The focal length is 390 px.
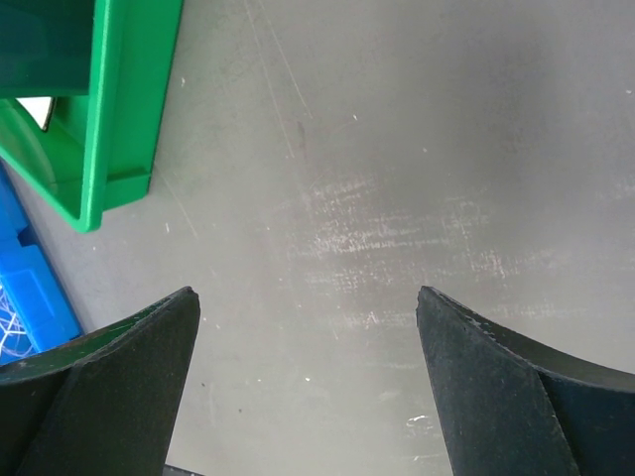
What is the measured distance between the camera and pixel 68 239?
0.446m

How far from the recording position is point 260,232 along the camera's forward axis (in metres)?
0.280

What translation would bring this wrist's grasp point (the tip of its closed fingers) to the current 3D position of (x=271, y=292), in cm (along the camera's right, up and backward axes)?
(-3.1, -1.8, -14.4)

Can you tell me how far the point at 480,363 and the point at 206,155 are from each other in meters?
0.245

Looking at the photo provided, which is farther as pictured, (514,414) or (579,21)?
(579,21)

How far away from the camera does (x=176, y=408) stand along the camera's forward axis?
122mm

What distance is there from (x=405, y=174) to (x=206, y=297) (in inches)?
8.26

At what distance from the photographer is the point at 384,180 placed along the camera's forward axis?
218mm

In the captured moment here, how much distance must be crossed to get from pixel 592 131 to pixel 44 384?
0.200 meters

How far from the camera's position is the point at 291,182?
252mm

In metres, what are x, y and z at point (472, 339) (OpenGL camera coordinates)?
(0.039, -0.025, -0.098)

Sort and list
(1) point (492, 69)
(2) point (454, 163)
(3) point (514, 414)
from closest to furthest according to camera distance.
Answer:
(3) point (514, 414)
(1) point (492, 69)
(2) point (454, 163)

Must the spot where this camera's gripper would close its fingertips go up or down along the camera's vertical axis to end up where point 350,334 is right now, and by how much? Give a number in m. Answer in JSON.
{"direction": "down", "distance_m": 0.043}

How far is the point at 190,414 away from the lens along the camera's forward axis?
0.416 metres

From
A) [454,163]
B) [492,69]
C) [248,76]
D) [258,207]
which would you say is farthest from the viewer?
[258,207]

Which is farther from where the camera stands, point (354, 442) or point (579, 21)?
point (354, 442)

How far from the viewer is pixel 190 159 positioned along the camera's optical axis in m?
0.297

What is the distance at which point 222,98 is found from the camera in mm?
261

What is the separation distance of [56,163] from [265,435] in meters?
0.305

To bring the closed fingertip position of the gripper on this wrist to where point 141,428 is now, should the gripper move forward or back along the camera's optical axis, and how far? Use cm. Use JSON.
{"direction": "back", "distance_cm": 5.1}

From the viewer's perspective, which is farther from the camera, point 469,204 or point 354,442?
point 354,442

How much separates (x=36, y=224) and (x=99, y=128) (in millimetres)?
324

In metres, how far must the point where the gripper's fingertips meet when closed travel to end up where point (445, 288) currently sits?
0.102

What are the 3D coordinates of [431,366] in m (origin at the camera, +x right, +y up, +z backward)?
(0.039, -0.042, -0.131)

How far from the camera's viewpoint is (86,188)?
0.271 m

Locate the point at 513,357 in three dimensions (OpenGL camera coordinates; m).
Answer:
(0.042, -0.025, -0.082)

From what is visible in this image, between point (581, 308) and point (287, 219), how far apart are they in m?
0.174
